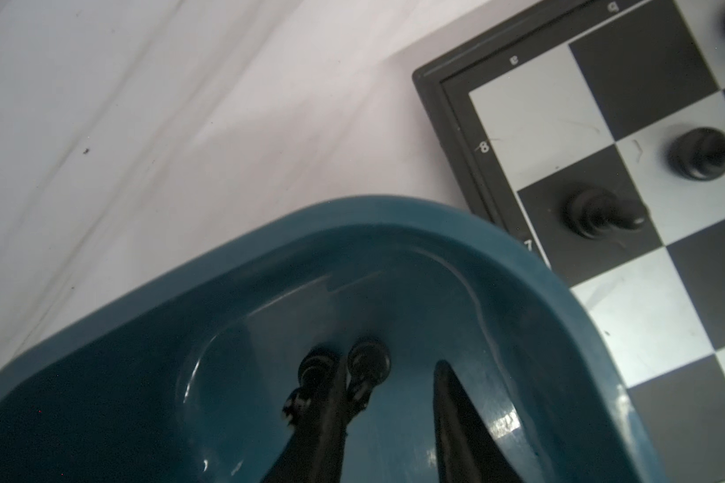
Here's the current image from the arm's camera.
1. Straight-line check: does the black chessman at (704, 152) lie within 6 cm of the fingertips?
no
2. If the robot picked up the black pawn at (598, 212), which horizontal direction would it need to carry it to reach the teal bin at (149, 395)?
left
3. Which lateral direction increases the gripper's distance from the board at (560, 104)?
left
